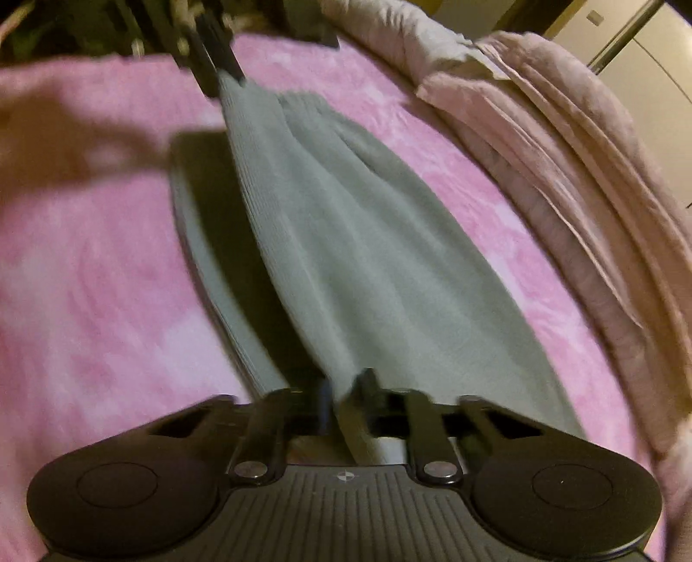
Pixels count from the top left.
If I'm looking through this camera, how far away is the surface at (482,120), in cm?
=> 39.2
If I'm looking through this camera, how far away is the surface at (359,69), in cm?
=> 44.8
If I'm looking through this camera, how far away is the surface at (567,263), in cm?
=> 38.6
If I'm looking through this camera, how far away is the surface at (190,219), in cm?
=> 20.3
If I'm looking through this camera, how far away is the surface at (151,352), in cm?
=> 17.2
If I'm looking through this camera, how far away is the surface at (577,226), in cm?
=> 35.1
